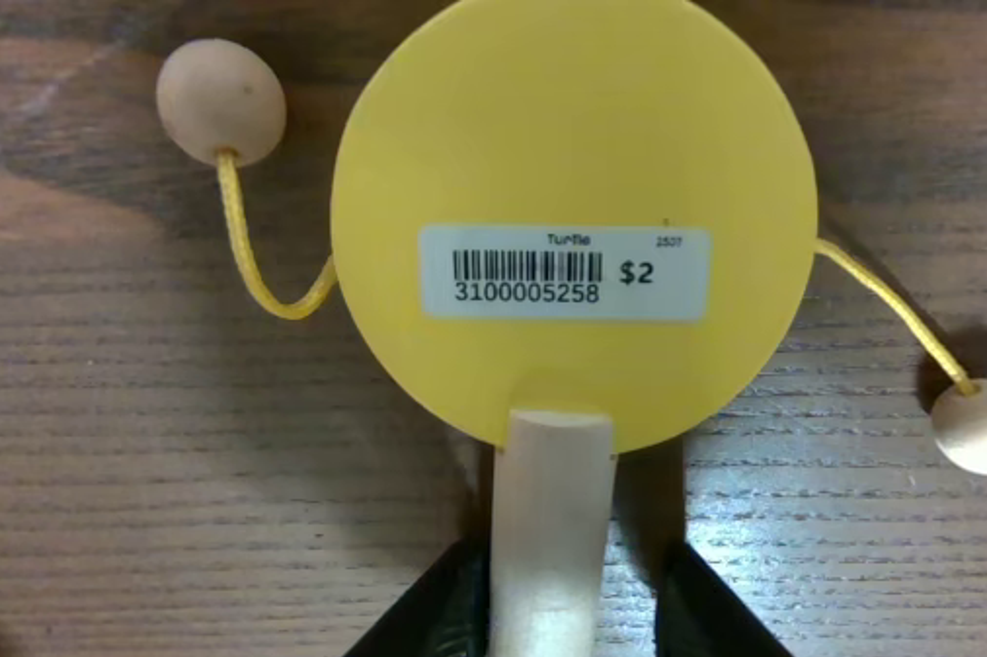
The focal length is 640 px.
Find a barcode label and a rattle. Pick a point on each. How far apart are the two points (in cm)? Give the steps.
Barcode label: at (525, 271), depth ≈ 6.4 cm
Rattle: at (578, 242), depth ≈ 6.3 cm
Gap across the image ≈ 0.6 cm
Depth gap = 6.4 - 6.3 = 0.1 cm
Distance = sqrt(gap across the image^2 + depth gap^2) = sqrt(0.6^2 + 0.1^2) = 0.6 cm
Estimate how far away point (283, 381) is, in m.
0.083
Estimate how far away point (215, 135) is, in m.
0.064
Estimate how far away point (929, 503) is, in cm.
9.1
